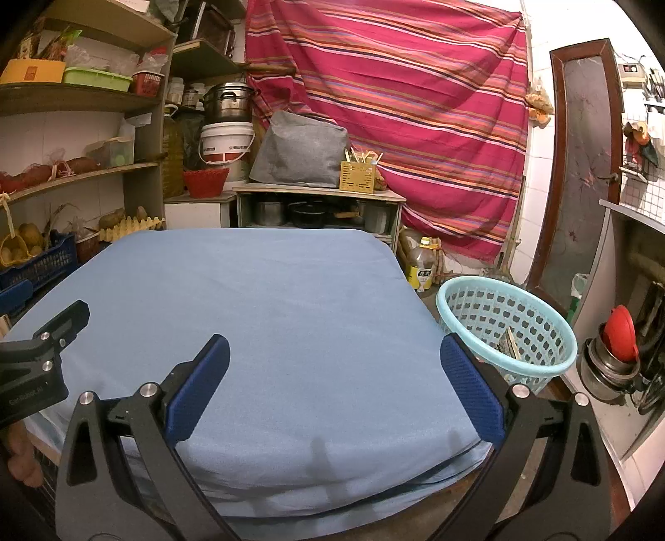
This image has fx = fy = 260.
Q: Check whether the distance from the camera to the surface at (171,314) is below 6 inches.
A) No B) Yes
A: A)
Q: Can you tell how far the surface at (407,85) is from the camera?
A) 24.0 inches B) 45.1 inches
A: B)
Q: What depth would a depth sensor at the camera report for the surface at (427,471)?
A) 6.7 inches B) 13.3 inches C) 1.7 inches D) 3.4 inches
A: A)
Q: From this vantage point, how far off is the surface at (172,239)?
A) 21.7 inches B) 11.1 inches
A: A)
